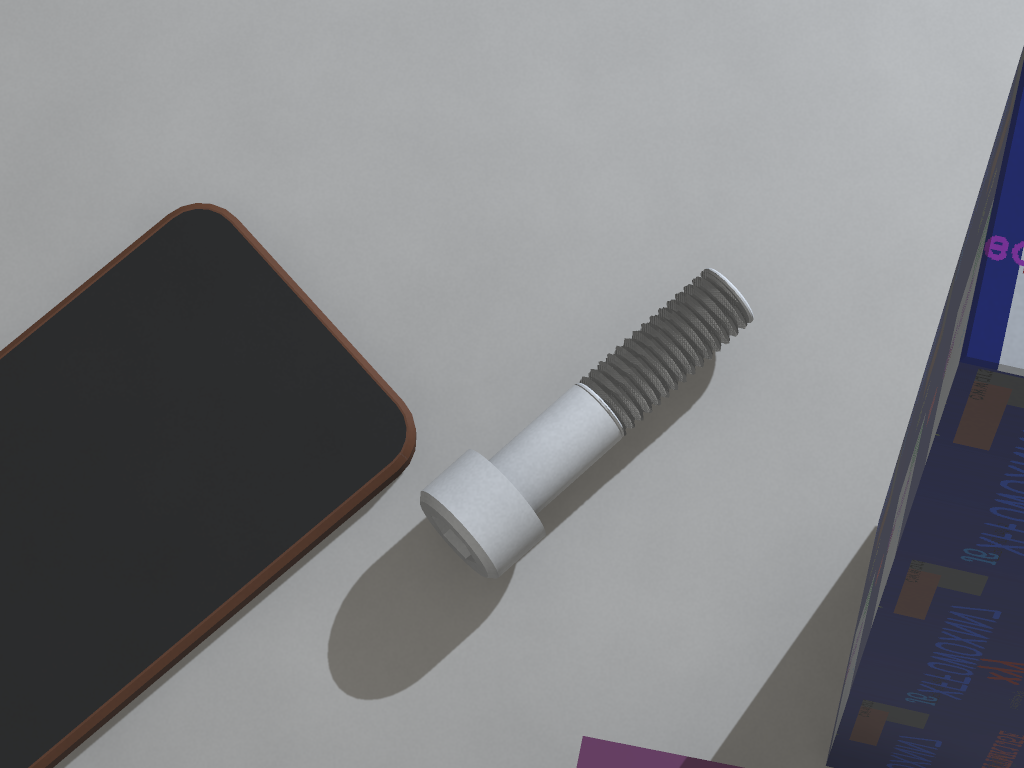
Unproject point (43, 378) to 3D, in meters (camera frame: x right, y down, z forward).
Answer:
(-0.102, -0.001, 0.884)

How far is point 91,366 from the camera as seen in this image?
34.82 inches

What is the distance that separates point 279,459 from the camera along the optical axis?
878 mm

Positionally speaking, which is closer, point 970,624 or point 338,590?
point 970,624

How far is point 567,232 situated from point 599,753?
0.452ft

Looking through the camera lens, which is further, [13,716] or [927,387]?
[13,716]

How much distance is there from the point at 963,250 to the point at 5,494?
0.874 feet

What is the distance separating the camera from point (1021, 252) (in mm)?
588

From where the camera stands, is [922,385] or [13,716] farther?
[13,716]

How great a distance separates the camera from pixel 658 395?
2.875 feet

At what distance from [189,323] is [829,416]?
0.141m

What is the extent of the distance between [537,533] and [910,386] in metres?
0.091

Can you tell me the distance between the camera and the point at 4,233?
902 millimetres

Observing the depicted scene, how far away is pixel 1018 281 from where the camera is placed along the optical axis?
58.7cm

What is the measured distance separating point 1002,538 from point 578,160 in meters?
0.259

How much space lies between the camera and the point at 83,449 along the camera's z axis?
2.884 ft

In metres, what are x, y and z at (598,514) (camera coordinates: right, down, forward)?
(0.019, 0.028, 0.882)

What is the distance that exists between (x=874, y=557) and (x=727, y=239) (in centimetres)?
9.3

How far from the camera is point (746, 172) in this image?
905 mm

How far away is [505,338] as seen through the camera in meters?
0.894

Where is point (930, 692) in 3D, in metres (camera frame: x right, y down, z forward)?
(0.080, 0.059, 0.780)
